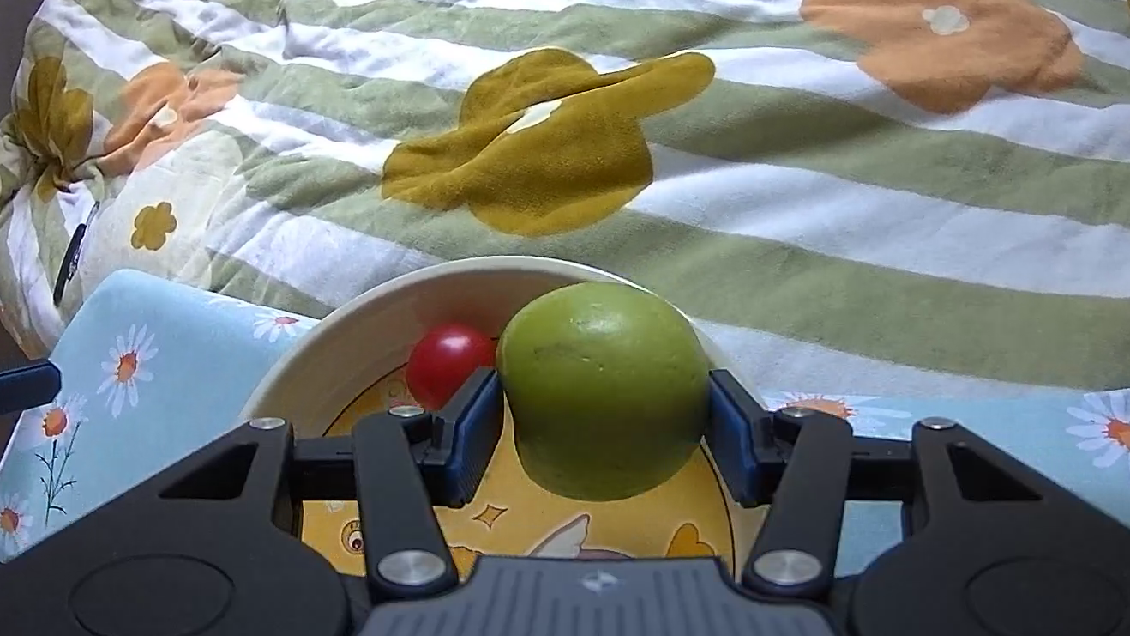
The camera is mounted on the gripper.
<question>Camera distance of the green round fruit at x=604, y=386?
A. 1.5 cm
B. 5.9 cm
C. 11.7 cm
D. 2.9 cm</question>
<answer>C</answer>
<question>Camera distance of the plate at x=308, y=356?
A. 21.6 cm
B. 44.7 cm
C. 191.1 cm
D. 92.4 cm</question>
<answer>A</answer>
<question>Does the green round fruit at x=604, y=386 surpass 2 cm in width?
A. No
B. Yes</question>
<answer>B</answer>
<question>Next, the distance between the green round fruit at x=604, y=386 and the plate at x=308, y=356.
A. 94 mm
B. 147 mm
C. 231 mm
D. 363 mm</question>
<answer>B</answer>
